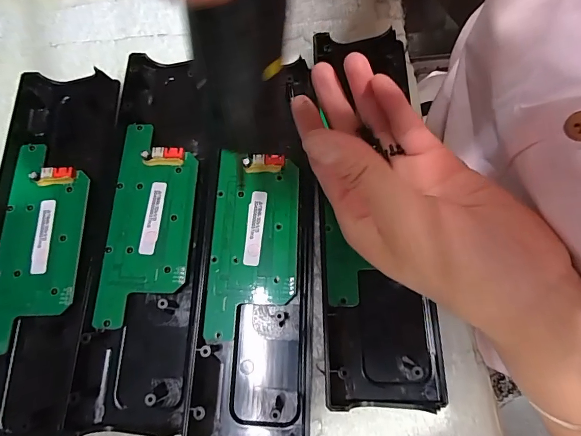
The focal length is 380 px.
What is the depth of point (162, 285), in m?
0.246
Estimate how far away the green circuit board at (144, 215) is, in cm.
25.1
